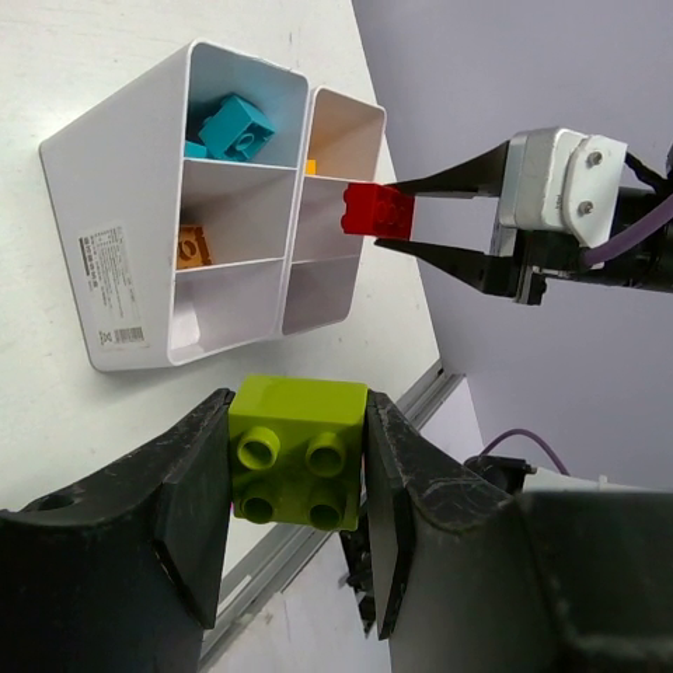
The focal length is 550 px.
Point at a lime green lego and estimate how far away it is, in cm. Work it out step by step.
Pixel: (295, 428)
Endpoints: (289, 522), (299, 378)
Size in the image = √((299 - 289)² + (522 - 378)²) = 144 px
True size ≈ 3.5 cm
Depth = focal length × true size / size in the image = 550 × 3.5 / 144 = 13.4 cm
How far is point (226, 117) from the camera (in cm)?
31.1
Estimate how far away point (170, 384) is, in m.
0.380
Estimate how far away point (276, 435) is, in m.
0.127
